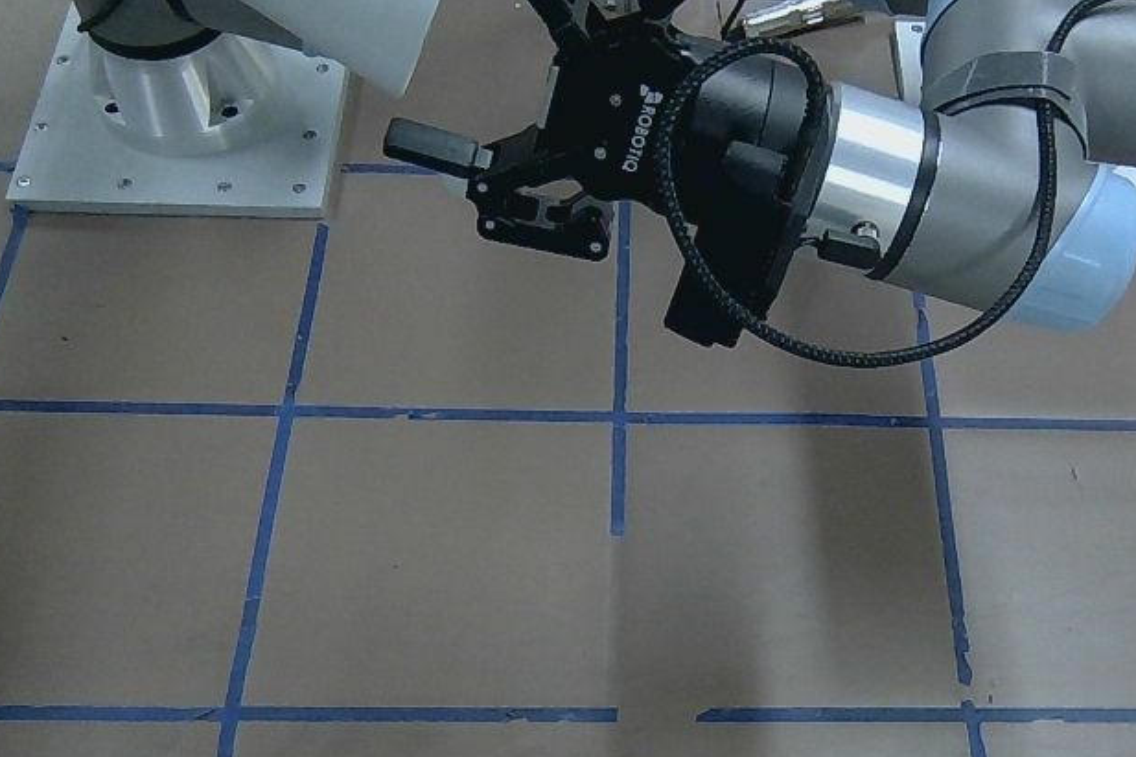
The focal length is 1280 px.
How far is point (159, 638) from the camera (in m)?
0.864
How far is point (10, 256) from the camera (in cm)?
102.3
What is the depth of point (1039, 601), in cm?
90.8
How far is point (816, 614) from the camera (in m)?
0.898
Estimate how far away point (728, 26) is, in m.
1.172
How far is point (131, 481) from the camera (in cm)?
91.7
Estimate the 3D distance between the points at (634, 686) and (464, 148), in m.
0.412
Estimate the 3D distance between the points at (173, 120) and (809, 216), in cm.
72.6
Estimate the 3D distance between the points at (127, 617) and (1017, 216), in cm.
65.0
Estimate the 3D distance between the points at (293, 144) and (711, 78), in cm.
68.4
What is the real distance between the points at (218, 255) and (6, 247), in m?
0.169
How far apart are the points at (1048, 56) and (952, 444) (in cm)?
42.6
